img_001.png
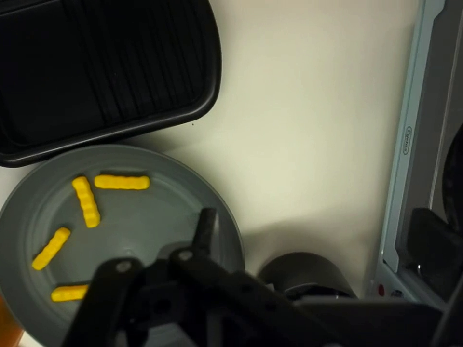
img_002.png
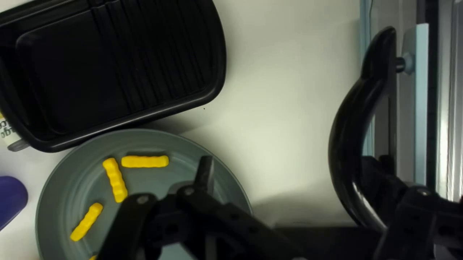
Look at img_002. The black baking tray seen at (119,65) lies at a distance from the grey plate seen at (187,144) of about 12.4 centimetres.
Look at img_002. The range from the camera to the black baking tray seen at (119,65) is 30.8 centimetres.
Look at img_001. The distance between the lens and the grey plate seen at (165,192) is 38.0 centimetres.
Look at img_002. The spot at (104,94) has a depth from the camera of 31.4 centimetres.
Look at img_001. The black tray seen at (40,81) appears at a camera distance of 35.8 centimetres.
